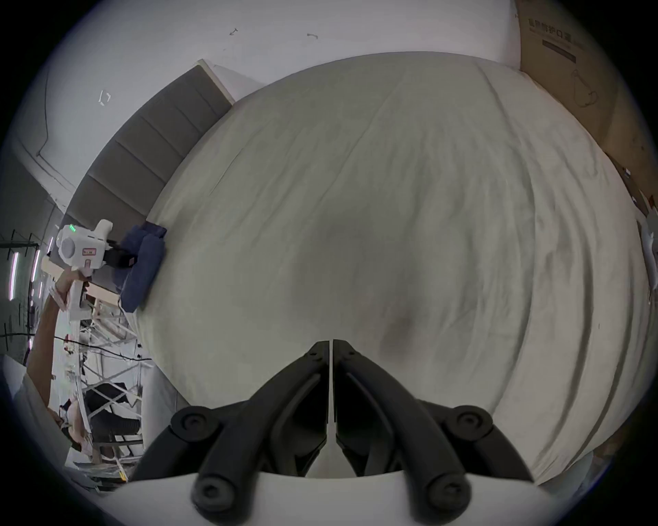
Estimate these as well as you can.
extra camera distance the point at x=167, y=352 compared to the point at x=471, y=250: 7.9 cm.
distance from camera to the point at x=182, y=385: 18.1 cm.
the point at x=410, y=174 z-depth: 18.1 cm.
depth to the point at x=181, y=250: 28.5 cm.
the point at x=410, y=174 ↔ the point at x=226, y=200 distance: 27.3 cm.
